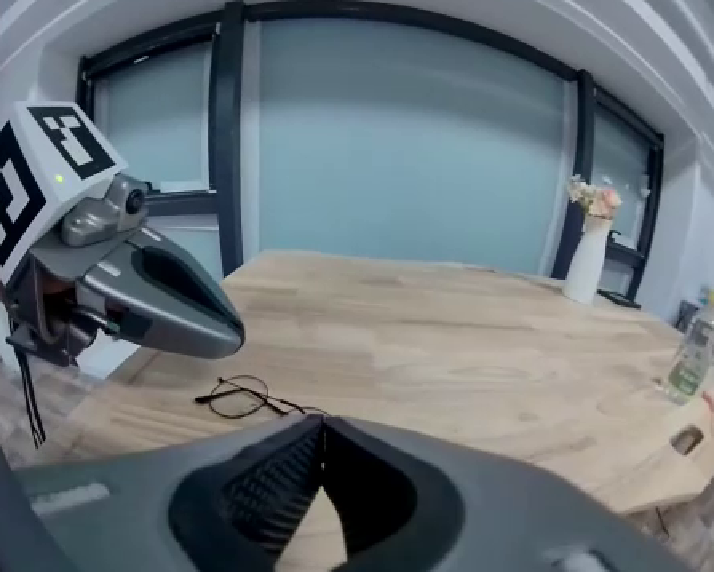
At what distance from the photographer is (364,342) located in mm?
304

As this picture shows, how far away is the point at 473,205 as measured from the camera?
1075 mm

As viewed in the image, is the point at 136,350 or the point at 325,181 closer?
the point at 136,350

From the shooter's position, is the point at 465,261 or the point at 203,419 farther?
the point at 465,261

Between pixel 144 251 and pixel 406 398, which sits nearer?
pixel 144 251

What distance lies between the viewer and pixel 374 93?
0.867m

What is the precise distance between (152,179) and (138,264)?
4.050 feet

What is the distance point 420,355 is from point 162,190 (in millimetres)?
1295

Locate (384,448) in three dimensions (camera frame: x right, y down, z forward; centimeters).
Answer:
(1.1, 5.6, 7.4)

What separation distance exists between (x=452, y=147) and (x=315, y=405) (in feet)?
3.776

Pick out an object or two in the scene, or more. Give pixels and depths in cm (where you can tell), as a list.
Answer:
- glasses (246, 400)
- table (475, 329): 36.9 cm

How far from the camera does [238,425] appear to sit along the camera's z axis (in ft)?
0.528

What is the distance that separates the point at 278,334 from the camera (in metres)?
0.295

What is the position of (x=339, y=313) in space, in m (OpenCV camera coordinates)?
(-0.027, 0.043, 0.371)

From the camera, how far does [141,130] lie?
768 millimetres

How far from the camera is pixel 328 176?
0.972 m

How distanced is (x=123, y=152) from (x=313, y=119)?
0.975 m

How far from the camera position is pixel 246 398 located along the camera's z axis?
0.189 metres
